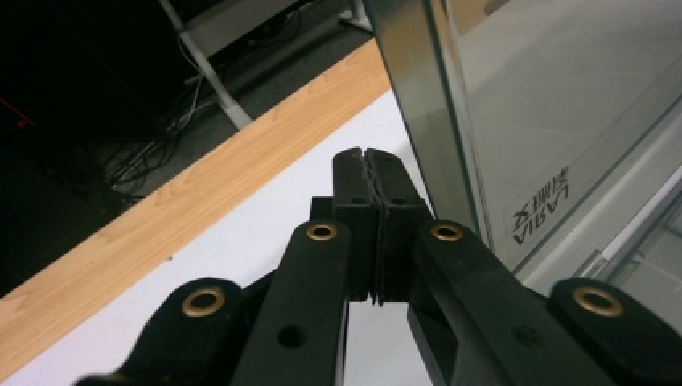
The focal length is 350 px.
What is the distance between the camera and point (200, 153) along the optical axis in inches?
57.48

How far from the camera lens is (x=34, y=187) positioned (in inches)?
39.95

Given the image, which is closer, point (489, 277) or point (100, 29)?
point (489, 277)

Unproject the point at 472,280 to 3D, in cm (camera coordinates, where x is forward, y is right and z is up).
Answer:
(6.3, 2.4, -1.6)

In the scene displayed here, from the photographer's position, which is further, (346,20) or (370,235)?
(346,20)

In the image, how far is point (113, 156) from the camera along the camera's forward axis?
1627mm

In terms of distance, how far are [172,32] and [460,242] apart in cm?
154.7

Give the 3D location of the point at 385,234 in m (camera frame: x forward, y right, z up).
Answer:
(0.084, 0.011, -0.010)

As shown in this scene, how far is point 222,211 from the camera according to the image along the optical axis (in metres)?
0.258

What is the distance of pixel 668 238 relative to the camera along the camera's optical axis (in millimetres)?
144

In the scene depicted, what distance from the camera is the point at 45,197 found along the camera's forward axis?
104.0 centimetres

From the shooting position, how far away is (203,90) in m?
1.683

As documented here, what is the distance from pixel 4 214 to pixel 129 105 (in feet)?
1.628

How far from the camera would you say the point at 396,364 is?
147 millimetres

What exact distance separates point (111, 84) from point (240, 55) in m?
0.835

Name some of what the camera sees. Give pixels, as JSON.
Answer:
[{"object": "printed label", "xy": [541, 214]}]

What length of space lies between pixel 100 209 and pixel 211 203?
118.7 cm

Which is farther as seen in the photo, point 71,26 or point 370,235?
point 71,26
